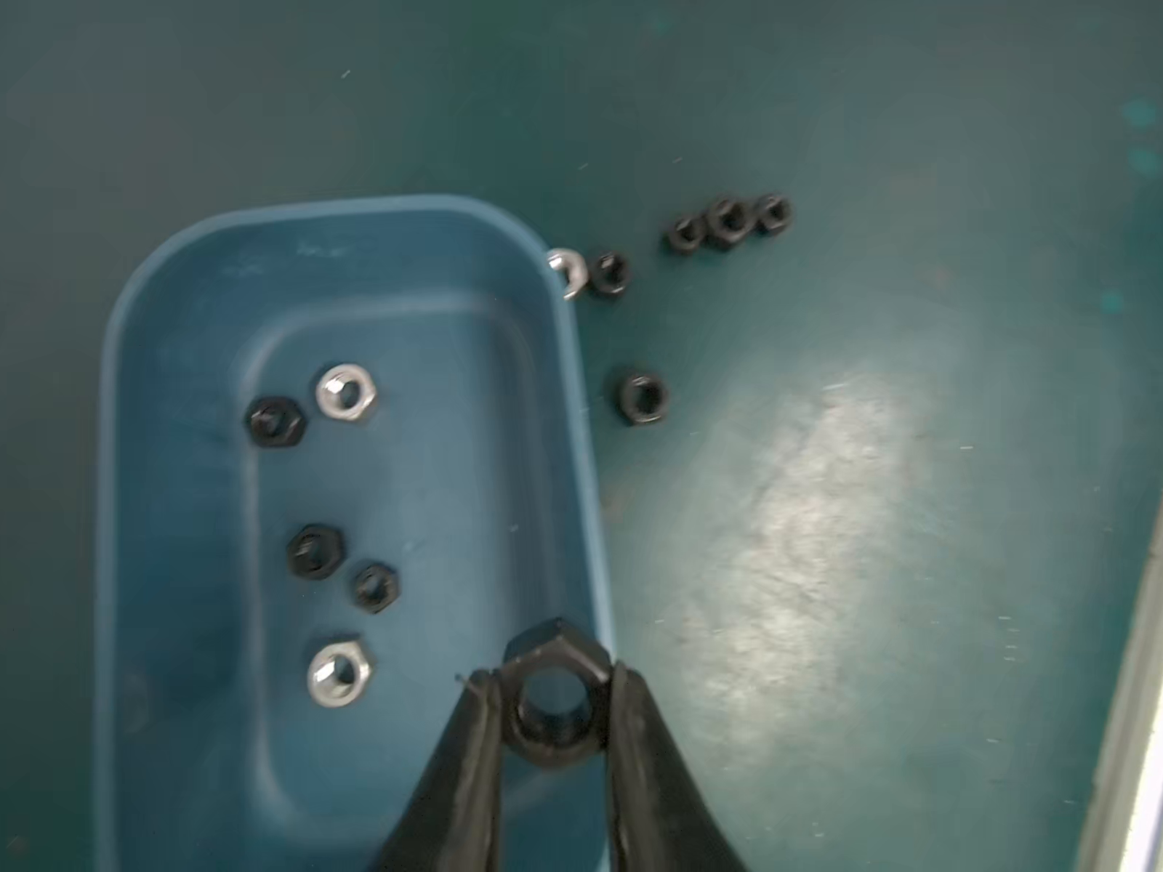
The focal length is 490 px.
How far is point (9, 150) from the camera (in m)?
0.23
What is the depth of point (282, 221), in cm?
18.2
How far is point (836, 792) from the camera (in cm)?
22.2
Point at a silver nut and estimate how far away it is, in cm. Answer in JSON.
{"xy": [339, 670], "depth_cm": 21.4}
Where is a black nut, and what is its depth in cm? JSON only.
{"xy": [276, 419], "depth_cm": 22.1}
